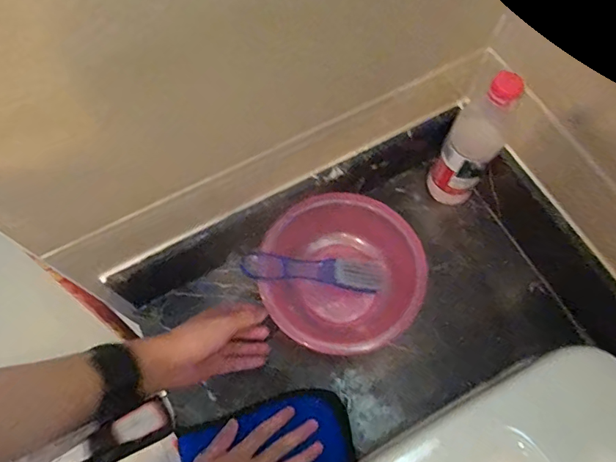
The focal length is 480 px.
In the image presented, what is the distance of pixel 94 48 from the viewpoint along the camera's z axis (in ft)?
1.007

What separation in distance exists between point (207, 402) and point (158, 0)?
449mm

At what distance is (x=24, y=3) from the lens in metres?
0.265

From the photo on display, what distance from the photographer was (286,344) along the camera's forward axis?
614mm

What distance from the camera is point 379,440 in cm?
56.0

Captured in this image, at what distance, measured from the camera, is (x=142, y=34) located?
1.031 ft

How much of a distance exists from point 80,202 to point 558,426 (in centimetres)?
51.9

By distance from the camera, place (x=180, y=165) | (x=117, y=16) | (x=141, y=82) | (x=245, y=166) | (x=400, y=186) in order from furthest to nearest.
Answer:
(x=400, y=186)
(x=245, y=166)
(x=180, y=165)
(x=141, y=82)
(x=117, y=16)

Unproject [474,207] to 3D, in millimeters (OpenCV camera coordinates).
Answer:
(234, -33, 673)

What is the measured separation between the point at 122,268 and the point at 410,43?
39.6 centimetres

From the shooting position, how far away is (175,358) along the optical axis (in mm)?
449

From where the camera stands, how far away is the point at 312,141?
53.0cm

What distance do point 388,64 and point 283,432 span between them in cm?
42.7

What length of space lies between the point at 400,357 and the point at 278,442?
0.178 meters

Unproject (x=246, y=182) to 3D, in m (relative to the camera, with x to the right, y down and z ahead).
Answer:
(-0.069, -0.054, 0.541)

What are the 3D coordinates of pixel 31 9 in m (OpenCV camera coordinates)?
(-0.155, -0.124, 0.269)

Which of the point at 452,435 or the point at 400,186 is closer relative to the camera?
the point at 452,435

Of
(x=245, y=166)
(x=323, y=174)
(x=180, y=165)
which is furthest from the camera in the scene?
(x=323, y=174)

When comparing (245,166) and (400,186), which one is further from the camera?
(400,186)

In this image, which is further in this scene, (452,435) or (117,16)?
(452,435)

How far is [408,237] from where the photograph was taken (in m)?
0.586

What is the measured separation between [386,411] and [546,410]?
0.175 meters

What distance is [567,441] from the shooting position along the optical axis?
1.608 ft
